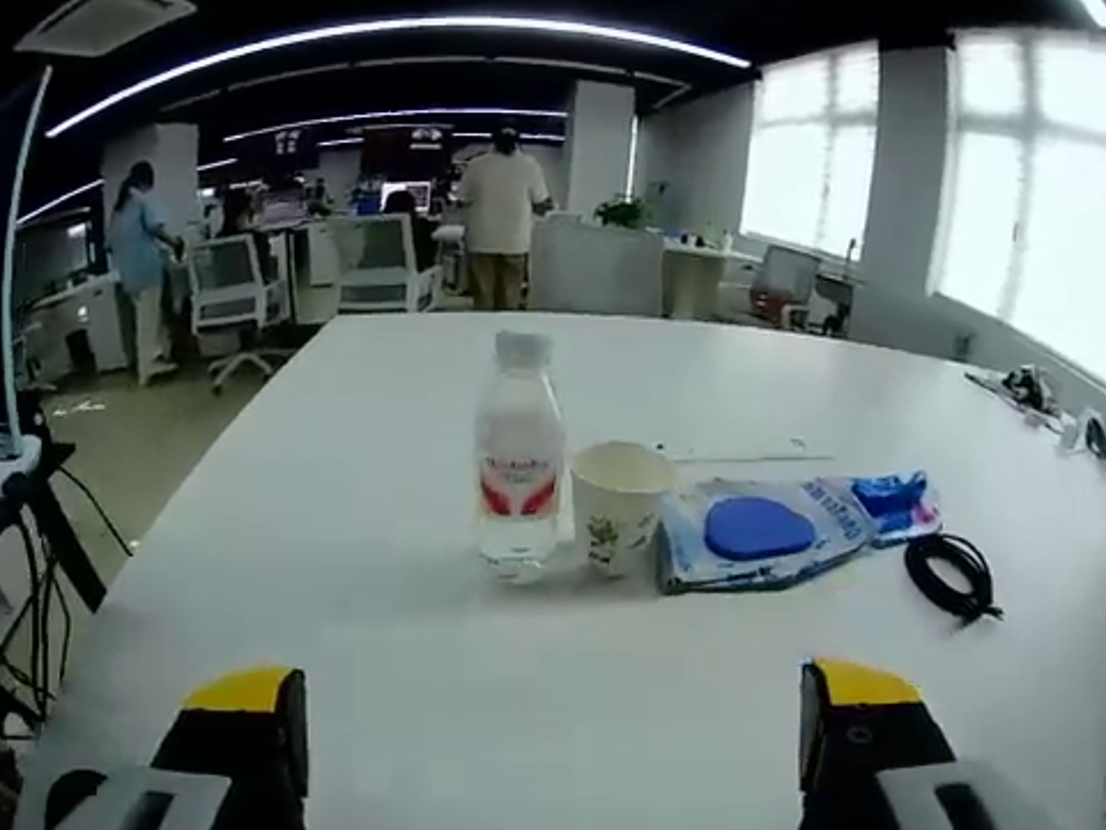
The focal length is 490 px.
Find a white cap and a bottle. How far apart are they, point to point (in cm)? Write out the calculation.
White cap: pixel (520, 350), depth ≈ 25.7 cm
Bottle: pixel (520, 424), depth ≈ 27.2 cm
Difference in the image plane ≈ 3.9 cm
Depth difference = 27.2 − 25.7 = 1.5 cm
Straight-line distance = √(difference in the image plane² + depth difference²) = √(3.9² + 1.5²) = 4.2 cm
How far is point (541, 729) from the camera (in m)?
0.24
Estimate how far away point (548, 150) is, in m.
5.32
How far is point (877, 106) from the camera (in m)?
2.04
